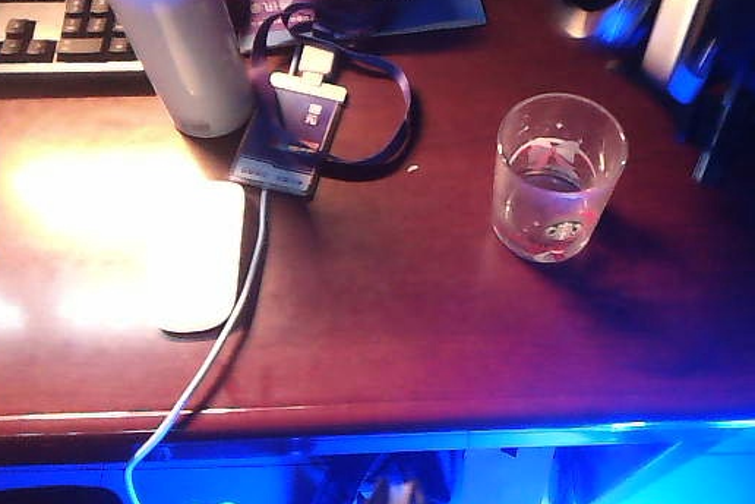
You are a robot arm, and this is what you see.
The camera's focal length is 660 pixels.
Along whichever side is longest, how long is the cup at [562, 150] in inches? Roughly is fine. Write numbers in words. four inches
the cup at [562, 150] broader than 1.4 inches yes
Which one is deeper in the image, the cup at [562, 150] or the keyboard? the keyboard
